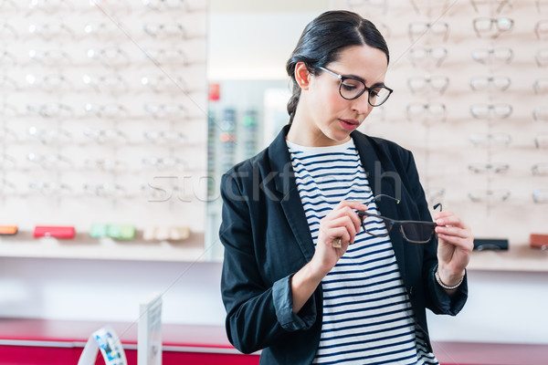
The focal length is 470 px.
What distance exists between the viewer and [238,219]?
0.91m

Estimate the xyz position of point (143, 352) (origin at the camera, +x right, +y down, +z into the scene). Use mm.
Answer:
(-358, 468, 1293)

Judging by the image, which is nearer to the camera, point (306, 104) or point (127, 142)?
point (306, 104)

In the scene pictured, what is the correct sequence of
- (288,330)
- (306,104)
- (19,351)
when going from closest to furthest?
(288,330) → (306,104) → (19,351)

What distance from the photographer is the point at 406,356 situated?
2.90 ft

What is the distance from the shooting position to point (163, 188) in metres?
1.91

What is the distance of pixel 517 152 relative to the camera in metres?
1.80

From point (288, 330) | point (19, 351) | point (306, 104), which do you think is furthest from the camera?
point (19, 351)

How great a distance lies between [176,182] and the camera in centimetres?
191

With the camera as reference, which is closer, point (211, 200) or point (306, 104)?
point (306, 104)

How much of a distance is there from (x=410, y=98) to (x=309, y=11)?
1.75 ft

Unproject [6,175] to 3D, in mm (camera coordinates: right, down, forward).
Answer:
(-1128, -29, 1987)

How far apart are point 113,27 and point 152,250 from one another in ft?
3.03

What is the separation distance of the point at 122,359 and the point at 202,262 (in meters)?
0.70

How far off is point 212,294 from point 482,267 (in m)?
1.08

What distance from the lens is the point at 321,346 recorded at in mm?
854

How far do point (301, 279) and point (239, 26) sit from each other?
1393 mm

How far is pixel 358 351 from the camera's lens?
2.79 feet

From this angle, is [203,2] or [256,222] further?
[203,2]

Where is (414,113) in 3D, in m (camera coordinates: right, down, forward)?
(0.54, -0.27, 1.82)

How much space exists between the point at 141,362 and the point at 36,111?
47.7 inches

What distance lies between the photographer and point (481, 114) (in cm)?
178

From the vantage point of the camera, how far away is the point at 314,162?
97cm
